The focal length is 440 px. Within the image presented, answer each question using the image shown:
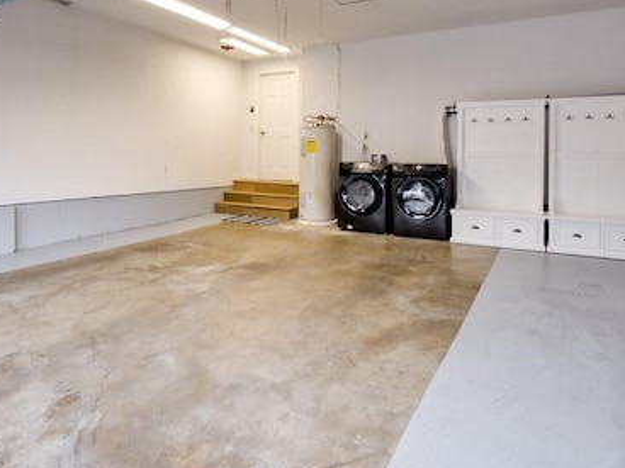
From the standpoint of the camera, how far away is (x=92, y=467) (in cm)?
165

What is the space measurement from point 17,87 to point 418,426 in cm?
524

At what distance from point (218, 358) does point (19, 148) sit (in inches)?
156

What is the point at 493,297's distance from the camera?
3.74m

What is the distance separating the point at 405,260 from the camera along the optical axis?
494 centimetres

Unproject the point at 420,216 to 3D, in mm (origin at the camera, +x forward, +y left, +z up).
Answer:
(6126, -1434, 282)

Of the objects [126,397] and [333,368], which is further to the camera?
[333,368]

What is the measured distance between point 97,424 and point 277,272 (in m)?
2.52

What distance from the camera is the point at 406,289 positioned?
3.91m

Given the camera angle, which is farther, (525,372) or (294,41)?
(294,41)

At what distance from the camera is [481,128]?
5.92 metres

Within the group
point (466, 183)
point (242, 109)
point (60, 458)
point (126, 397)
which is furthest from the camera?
point (242, 109)

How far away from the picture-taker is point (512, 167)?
5801 millimetres

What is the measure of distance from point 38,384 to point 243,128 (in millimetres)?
6942

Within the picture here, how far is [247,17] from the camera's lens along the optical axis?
5.50 m

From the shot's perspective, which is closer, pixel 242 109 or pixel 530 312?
pixel 530 312

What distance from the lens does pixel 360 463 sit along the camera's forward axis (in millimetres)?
1766

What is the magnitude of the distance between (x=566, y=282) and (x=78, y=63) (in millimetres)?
5977

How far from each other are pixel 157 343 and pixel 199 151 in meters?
5.39

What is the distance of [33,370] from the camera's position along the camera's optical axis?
2306 millimetres

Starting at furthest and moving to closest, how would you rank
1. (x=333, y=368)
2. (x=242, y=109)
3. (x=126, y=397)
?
(x=242, y=109)
(x=333, y=368)
(x=126, y=397)

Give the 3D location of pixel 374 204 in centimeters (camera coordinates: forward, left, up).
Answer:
(639, -86, 46)

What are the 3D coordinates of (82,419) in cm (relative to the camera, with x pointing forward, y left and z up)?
(192, 101, -80)
